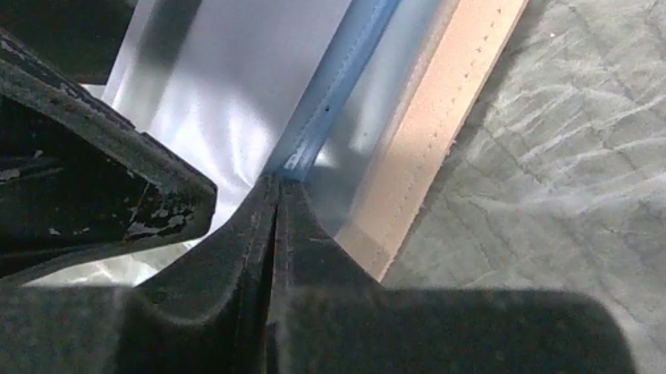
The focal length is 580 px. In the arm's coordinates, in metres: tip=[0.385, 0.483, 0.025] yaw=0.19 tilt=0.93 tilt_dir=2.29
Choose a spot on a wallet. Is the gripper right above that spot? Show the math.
Wallet: at (328, 7)
Spot straight below the gripper: (280, 189)
Offset right in the image ≈ 0.015 m
Offset up in the image ≈ 0.046 m
Image right, in the arm's axes = (cos(yaw), sin(yaw)) = (cos(0.19), sin(0.19)) = (0.982, 0.189)
Image up, in the arm's axes = (-sin(yaw), cos(yaw)) = (-0.189, 0.982)
Move = offset right · image right + offset up · image up = 0.015 · (0.982, 0.189) + 0.046 · (-0.189, 0.982) = (0.006, 0.048) m
Goal = tip + move = (0.385, 0.483) + (0.006, 0.048) = (0.391, 0.531) m
Distance to move = √(0.006² + 0.048²) = 0.048 m
Lined up (within 0.02 m)? 0.048 ≥ 0.02, so no
